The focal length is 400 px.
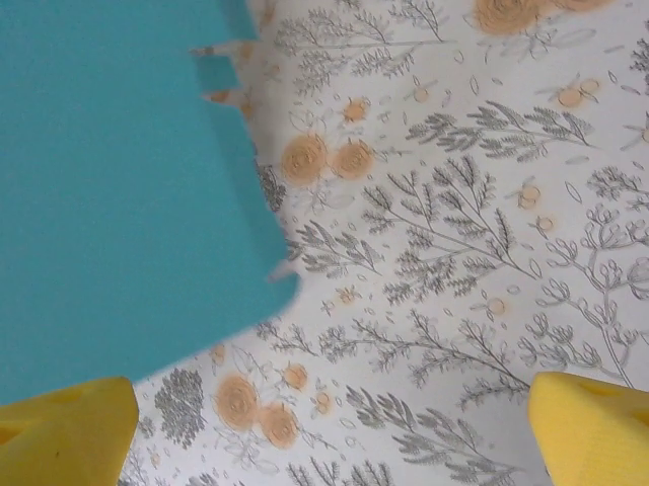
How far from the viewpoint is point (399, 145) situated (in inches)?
10.76

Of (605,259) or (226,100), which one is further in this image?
(226,100)

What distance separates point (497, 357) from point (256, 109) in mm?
263

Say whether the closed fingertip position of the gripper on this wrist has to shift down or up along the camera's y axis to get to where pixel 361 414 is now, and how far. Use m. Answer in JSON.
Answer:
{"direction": "down", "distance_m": 0.077}

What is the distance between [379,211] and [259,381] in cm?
15.5

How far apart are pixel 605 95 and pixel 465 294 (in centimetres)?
13.7

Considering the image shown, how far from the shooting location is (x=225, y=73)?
34.5 cm

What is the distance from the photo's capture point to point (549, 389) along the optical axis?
0.087 metres

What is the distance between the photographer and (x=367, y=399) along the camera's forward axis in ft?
0.848

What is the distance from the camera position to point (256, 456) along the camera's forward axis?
0.951 ft

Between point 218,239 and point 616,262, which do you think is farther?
point 218,239

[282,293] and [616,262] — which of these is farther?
[282,293]

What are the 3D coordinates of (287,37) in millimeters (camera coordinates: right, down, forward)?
(-34, -173, 332)

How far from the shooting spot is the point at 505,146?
9.51 inches

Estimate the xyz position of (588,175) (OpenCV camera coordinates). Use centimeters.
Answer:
(14.6, -3.8, 21.9)

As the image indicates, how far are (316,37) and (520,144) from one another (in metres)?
0.183

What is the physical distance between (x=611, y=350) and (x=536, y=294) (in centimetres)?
4.4

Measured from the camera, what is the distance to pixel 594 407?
0.073 m

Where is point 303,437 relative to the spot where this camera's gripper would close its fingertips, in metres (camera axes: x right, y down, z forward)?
(-0.018, 0.101, 0.182)

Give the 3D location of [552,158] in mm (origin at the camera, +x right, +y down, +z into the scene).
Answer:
(131, -49, 229)

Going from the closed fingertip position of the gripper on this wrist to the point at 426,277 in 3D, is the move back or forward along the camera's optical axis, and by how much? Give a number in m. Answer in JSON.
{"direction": "forward", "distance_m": 0.159}

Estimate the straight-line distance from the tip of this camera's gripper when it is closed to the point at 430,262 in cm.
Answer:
17.3

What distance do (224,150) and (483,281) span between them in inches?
7.17

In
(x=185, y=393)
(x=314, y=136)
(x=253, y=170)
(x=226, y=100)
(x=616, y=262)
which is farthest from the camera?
(x=226, y=100)

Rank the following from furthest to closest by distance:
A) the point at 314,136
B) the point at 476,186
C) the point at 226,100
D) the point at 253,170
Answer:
1. the point at 226,100
2. the point at 314,136
3. the point at 253,170
4. the point at 476,186

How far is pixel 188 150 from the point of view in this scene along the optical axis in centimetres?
24.9

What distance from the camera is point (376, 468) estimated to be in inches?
9.83
